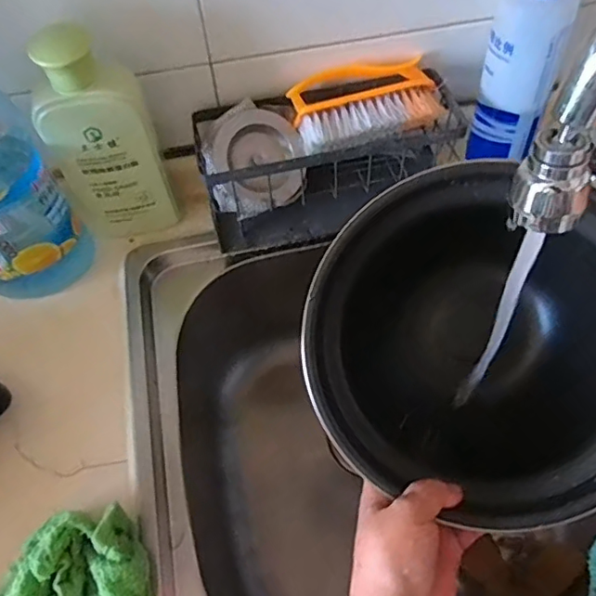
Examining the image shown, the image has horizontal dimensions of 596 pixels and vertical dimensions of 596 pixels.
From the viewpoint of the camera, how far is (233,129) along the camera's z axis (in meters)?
0.490

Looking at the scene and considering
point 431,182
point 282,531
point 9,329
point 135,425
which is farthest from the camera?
point 282,531

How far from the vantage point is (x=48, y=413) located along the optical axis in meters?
0.472

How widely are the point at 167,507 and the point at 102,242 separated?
26.5 cm

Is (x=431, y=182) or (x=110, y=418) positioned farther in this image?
(x=110, y=418)

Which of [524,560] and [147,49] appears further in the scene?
[524,560]

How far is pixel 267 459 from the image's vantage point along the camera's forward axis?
0.643 meters

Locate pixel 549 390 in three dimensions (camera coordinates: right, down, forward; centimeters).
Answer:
(21.2, 7.8, 46.2)

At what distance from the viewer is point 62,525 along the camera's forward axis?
376 millimetres

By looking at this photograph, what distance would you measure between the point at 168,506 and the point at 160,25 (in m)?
0.396

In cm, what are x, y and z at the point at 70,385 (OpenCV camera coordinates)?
(-20.4, 7.8, 48.9)

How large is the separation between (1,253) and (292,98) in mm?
286

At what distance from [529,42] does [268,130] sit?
227 mm

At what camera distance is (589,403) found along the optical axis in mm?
448

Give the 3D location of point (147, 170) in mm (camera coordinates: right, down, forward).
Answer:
(-134, -113, 484)

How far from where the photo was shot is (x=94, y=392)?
0.490m

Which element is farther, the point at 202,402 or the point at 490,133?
the point at 202,402

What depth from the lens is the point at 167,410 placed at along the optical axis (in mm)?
480

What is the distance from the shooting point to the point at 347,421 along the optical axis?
0.394m

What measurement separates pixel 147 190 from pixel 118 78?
0.354ft

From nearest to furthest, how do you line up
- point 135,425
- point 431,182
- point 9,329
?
point 431,182 → point 135,425 → point 9,329

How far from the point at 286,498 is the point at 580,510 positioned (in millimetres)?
367

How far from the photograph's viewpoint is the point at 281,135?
1.643 ft
